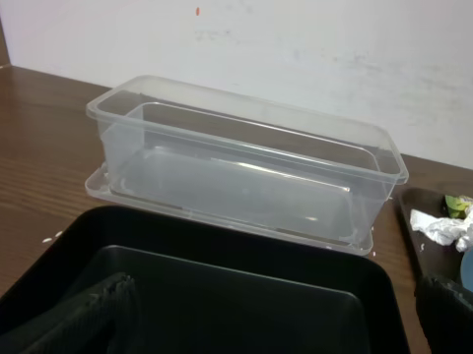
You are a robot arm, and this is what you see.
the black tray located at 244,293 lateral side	left
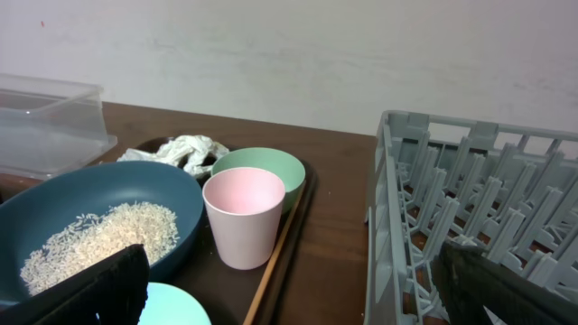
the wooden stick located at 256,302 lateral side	left
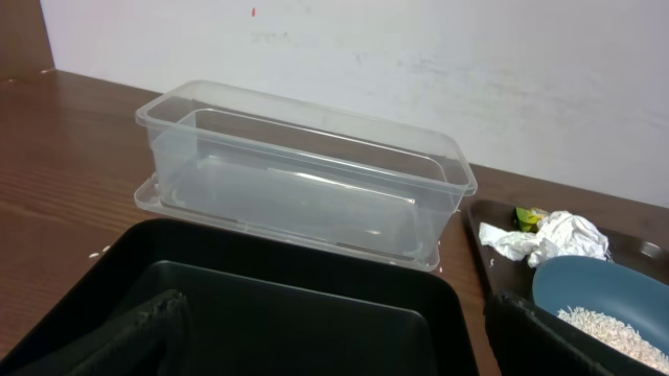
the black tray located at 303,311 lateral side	left
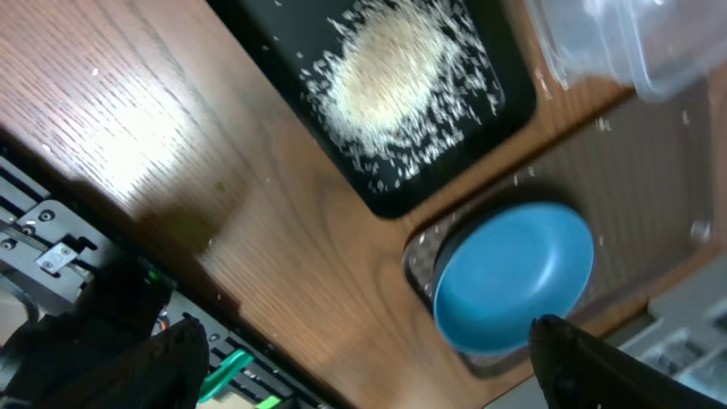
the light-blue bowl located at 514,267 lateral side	right
